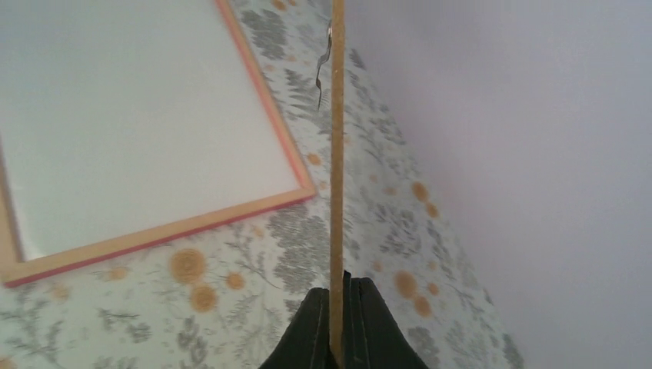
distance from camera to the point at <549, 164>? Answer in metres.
approximately 0.450 meters
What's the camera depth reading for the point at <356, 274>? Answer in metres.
approximately 0.460 meters
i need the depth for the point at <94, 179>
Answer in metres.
approximately 0.360 meters
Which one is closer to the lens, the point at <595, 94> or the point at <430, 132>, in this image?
the point at <595, 94>
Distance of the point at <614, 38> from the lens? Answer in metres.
approximately 0.369 meters
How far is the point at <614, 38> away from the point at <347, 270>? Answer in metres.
approximately 0.419 meters
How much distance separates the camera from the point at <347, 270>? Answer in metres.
approximately 0.456 meters
